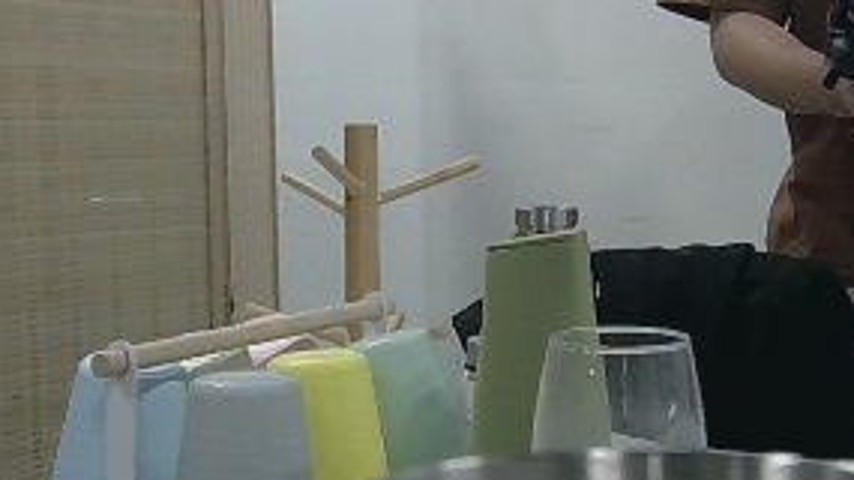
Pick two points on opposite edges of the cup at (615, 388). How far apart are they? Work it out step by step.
True size: about 6.7 cm
Endpoints: (536, 390), (695, 387)
Size in the image = sqrt((695 - 536)^2 + (390 - 387)^2) = 159 px
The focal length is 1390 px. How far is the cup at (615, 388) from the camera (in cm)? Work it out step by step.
Depth = focal length * true size / size in the image = 1390 * 6.7 / 159 = 58.6 cm
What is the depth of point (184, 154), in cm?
193.1
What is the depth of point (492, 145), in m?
2.67
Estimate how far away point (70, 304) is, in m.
1.80
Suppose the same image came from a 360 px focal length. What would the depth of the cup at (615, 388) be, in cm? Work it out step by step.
Depth = focal length * true size / size in the image = 360 * 6.7 / 159 = 15.2 cm
